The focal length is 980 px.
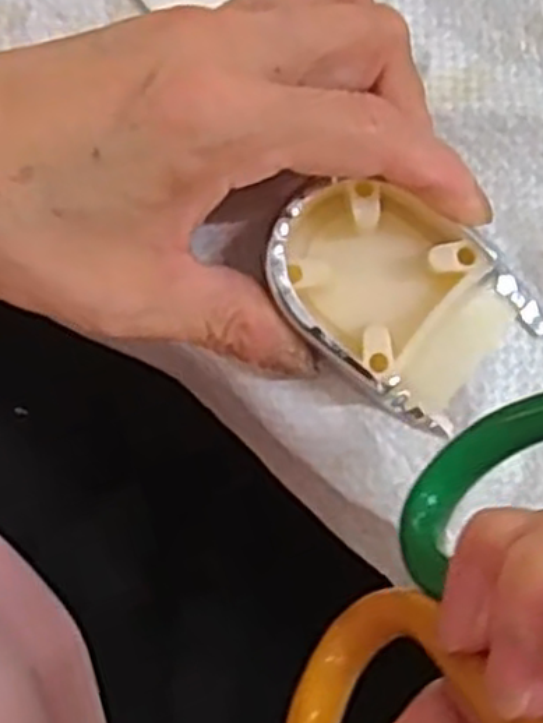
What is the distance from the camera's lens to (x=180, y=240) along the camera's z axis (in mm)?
225

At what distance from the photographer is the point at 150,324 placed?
0.228m

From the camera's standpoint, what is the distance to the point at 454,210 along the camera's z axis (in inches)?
8.94

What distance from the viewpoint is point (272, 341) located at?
0.241m

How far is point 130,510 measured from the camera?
1.159 feet

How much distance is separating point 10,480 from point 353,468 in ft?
0.489

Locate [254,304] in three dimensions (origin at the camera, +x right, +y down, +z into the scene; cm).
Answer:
(-0.4, -1.4, 23.9)

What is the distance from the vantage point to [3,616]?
0.286 metres

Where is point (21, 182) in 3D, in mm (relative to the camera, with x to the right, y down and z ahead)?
(-51, -38, 210)

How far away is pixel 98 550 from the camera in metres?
0.349

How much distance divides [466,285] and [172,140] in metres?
0.080

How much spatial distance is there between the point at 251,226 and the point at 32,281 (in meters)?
0.062

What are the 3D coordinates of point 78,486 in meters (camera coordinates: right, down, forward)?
(-0.065, 0.042, 0.354)

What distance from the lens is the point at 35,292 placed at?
8.74 inches

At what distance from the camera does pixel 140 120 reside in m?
0.201
